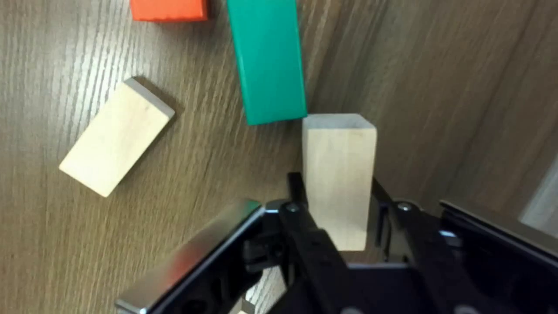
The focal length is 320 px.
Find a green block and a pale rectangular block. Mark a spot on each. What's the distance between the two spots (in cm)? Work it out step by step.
Green block: pixel (268, 61), depth ≈ 14.8 cm
Pale rectangular block: pixel (340, 174), depth ≈ 14.9 cm
Gap across the image ≈ 6.2 cm
Depth gap = 14.9 - 14.8 = 0.1 cm
Distance = √(gap across the image² + depth gap²) = √(6.2² + 0.1²) = 6.2 cm
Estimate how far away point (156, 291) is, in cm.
8.3
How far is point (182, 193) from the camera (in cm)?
19.7
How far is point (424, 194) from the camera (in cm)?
20.9
